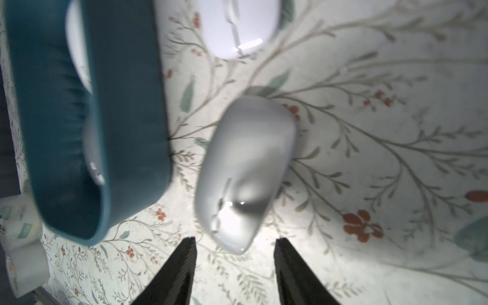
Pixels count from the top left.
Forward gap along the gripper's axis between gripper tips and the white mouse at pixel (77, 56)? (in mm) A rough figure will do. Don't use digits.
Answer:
One hundred thirty-four millimetres.
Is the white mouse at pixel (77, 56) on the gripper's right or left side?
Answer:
Left.
